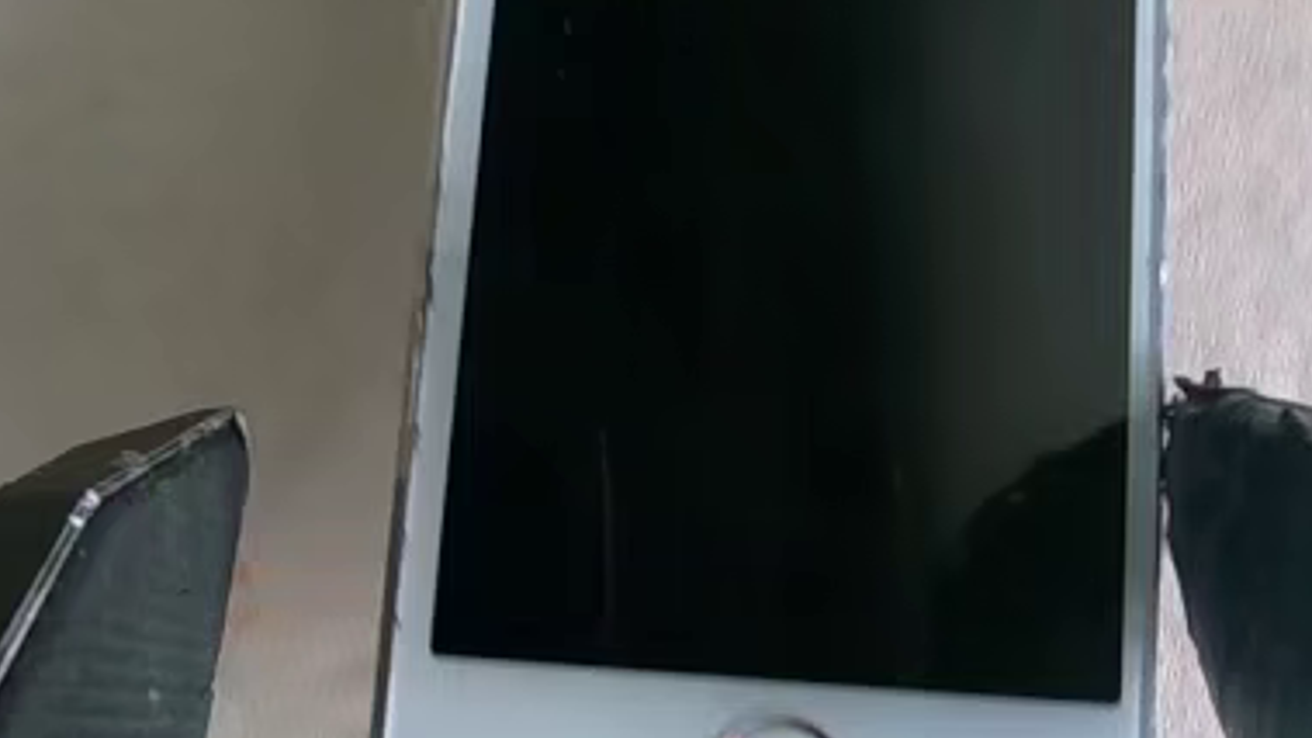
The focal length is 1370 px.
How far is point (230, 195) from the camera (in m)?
0.11
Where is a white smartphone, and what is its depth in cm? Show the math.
Location: (780, 531)
Opposite edges: (442, 191), (1158, 221)
Size in pixels = √((1158 − 442)² + (221 − 191)²) = 717 px
Real size ≈ 5.3 cm
Depth = focal length × real size ÷ size in pixels = 1370 × 5.3 ÷ 717 = 10.1 cm
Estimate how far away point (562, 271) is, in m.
0.09
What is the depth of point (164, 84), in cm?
10.9
